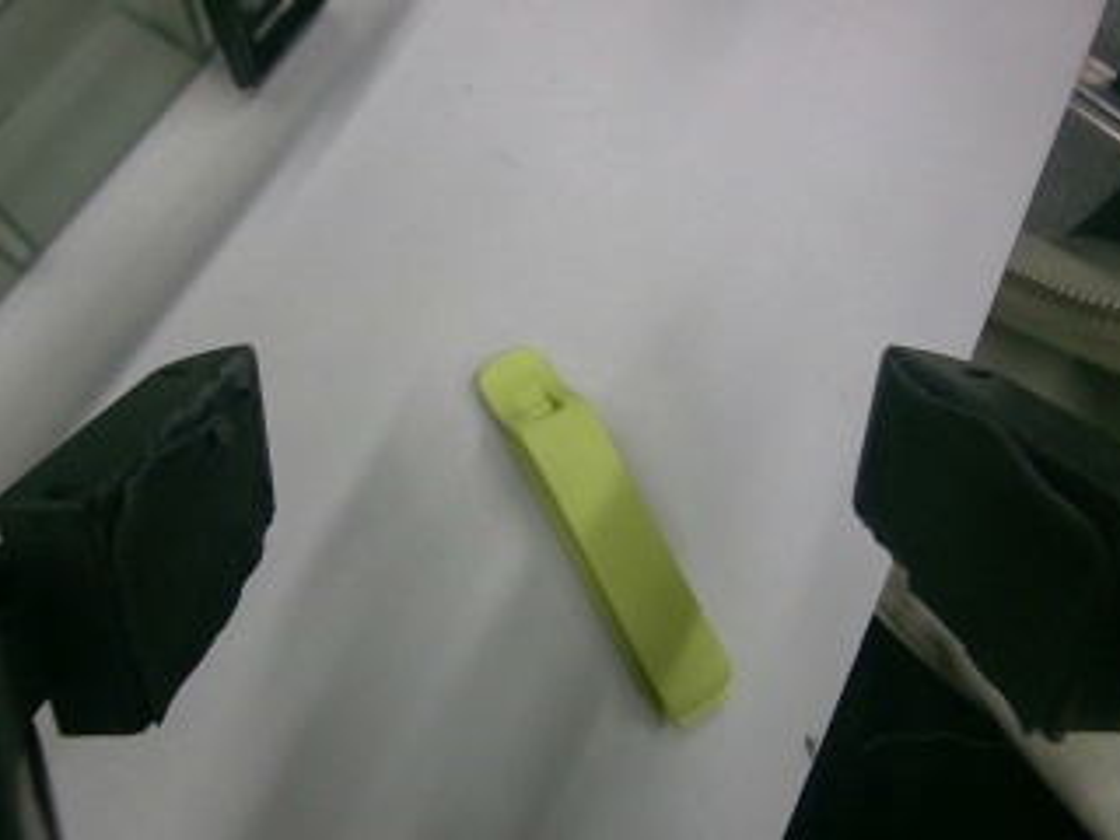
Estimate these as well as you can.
Could you tell me the width of the small yellow-green plastic strip? Answer in mm. Answer in a sentence.
=> The real-world width of the small yellow-green plastic strip is close to 15 mm.
What's the depth to the small yellow-green plastic strip? Answer in mm. Answer in a sentence.
=> The camera's distance to the small yellow-green plastic strip comes out to 122 mm.
What's the real length of the small yellow-green plastic strip, longest dimension? Answer in mm. Answer in a sentence.
=> The object referred to as the small yellow-green plastic strip is roughly 67 mm long.
